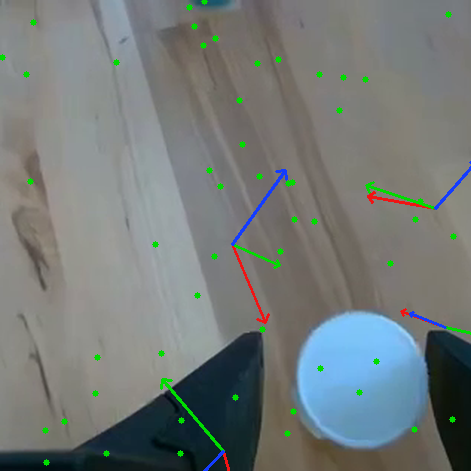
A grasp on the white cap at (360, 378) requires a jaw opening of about 26 mm.
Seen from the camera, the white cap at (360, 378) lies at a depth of 94 mm.
